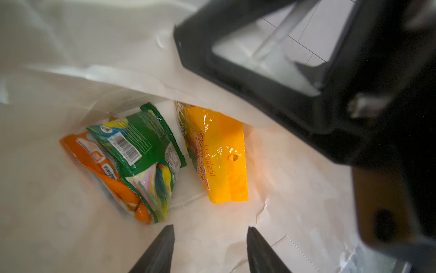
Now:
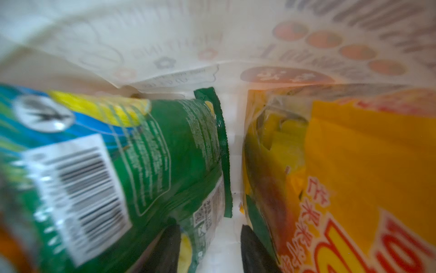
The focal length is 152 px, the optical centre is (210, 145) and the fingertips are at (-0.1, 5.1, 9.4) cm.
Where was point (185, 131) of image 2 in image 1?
[143, 125]
